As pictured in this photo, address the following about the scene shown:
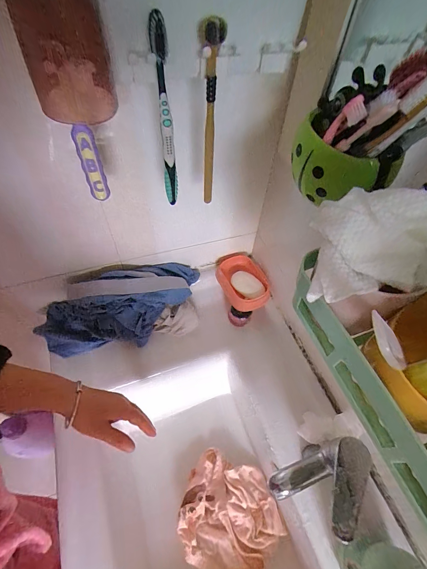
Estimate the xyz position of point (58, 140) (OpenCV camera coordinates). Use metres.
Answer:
(-0.185, -0.171, 0.341)

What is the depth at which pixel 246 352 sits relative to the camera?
0.588m

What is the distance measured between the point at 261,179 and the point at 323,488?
1.735 feet

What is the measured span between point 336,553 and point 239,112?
0.636 m

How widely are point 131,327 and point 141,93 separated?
401 millimetres

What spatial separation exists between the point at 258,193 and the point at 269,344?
301 mm

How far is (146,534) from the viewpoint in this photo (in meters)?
0.488

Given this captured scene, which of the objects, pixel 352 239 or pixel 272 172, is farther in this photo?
pixel 272 172

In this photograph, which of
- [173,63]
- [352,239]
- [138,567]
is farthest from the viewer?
[138,567]

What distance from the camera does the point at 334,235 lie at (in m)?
0.198

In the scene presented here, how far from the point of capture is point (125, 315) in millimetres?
557

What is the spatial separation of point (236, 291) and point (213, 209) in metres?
0.175

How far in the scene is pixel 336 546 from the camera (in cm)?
42.0

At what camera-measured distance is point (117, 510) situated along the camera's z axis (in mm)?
496

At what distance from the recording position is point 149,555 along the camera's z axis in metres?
0.474

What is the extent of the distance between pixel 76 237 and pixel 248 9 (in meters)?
0.399

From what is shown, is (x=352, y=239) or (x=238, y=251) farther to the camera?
(x=238, y=251)

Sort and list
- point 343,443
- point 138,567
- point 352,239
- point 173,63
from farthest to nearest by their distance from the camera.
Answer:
point 138,567, point 343,443, point 173,63, point 352,239

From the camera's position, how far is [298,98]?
38.9cm

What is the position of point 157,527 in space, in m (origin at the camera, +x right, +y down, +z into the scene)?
(-0.097, 0.422, 0.497)

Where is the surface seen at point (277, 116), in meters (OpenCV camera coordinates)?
(0.092, -0.240, 0.411)

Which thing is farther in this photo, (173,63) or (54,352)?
(54,352)

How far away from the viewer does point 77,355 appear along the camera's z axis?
56.8cm
